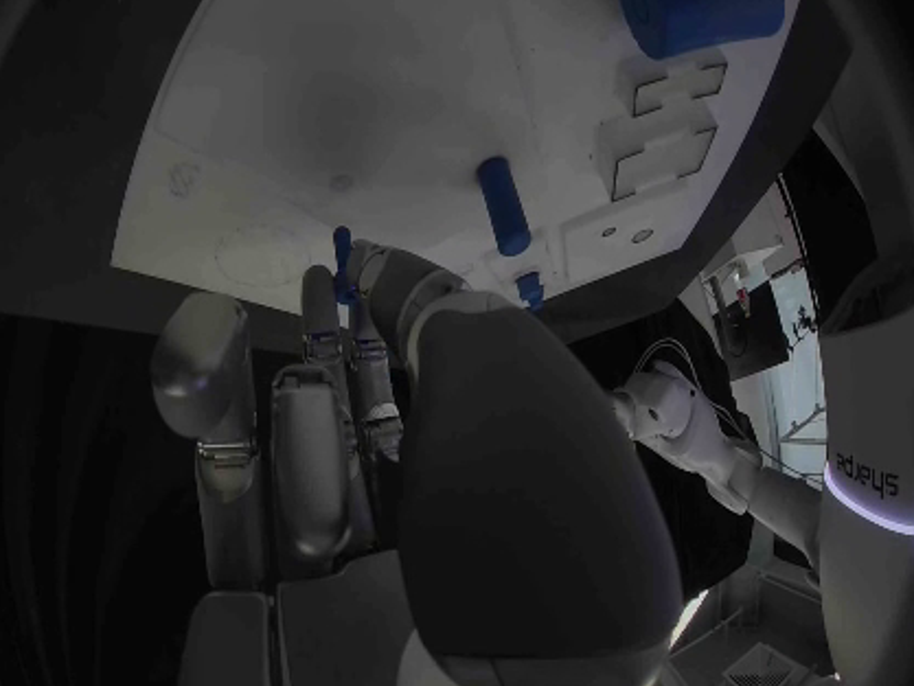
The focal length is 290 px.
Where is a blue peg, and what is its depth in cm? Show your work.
Location: (503, 204)
Opposite edges: (488, 158), (517, 252)
Span in the image = √((517 − 488)² + (252 − 158)²) = 98 px
True span ≈ 4.0 cm
Distance = focal length × true span ÷ span in the image = 290 × 4.0 ÷ 98 = 11.8 cm
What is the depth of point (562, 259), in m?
0.255
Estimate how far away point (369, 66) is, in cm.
7.5
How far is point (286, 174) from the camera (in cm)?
10.3
